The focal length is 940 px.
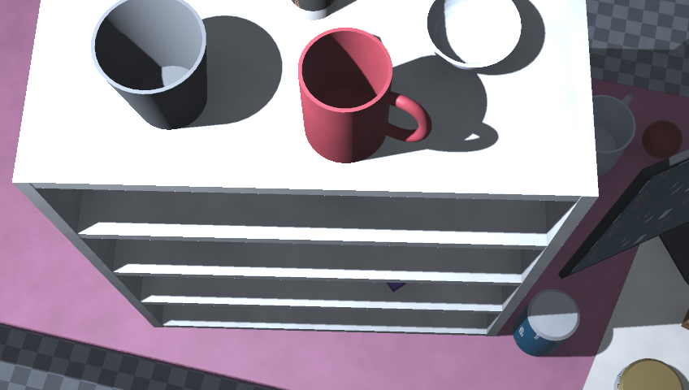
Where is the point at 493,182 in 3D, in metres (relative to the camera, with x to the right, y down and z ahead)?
(0.120, -0.010, 0.754)

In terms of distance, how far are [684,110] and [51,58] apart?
971mm

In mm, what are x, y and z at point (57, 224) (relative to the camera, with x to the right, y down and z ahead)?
(-264, 27, 861)

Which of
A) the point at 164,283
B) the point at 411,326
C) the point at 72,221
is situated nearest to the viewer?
the point at 72,221

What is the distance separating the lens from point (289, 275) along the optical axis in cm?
101.8

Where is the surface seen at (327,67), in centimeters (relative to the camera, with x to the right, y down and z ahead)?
(-1.3, -10.0, 73.8)

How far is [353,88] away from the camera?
2.554 ft

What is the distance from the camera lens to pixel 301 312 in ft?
4.23

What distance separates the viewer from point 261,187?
75.4 centimetres

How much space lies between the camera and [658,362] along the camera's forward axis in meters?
1.24

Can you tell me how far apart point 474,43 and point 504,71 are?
0.04 m

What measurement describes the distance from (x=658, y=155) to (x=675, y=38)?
109.3 centimetres

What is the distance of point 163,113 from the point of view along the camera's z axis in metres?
0.73

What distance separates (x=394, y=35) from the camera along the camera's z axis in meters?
0.80

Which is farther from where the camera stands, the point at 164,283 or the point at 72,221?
the point at 164,283

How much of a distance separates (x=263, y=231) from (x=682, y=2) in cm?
180.7

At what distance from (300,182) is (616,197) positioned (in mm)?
739

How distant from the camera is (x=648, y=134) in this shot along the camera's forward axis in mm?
1342

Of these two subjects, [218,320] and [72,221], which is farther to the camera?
[218,320]

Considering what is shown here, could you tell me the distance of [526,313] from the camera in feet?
3.88

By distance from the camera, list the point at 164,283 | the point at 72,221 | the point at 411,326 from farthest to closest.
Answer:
the point at 411,326 > the point at 164,283 > the point at 72,221

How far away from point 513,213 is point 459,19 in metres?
0.20

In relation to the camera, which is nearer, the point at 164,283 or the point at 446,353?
the point at 164,283
